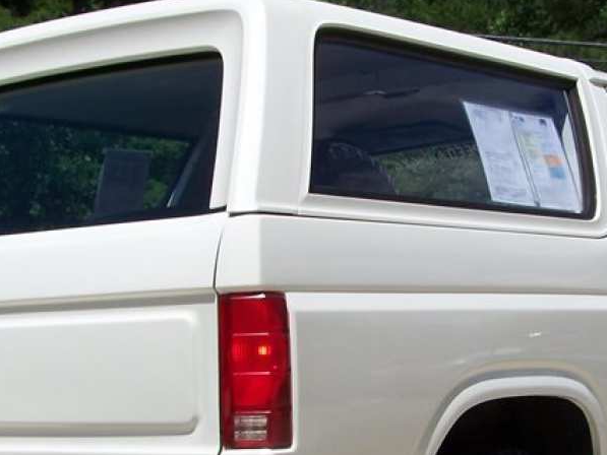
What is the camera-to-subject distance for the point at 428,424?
4214mm

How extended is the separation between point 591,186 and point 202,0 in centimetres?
167

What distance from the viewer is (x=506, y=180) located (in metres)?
4.95

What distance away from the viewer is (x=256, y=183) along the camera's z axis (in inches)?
155

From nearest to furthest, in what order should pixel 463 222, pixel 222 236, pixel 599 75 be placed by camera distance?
pixel 222 236
pixel 463 222
pixel 599 75

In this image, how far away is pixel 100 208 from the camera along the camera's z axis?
176 inches

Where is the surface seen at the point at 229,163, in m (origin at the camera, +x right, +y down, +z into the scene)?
(-0.20, -0.17, 4.03)

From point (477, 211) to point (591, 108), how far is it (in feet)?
3.24

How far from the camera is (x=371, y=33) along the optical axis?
15.0 feet

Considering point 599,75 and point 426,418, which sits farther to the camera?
point 599,75

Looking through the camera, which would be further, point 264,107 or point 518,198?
point 518,198

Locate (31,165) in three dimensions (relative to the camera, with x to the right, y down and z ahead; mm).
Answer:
(-847, -192, 4712)

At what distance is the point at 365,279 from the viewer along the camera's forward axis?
410 centimetres

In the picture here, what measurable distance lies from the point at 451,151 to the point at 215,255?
1234 millimetres

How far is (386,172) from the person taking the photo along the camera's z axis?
4.48 meters

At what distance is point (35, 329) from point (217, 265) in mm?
668

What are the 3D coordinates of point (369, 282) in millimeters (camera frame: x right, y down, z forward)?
(183, 153, 4111)

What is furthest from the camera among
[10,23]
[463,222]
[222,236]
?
[10,23]

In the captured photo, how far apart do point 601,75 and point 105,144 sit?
2183mm

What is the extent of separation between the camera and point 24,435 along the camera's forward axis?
422 cm

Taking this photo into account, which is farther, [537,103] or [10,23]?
[10,23]

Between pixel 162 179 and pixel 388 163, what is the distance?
0.68 meters

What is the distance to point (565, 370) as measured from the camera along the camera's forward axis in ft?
15.6
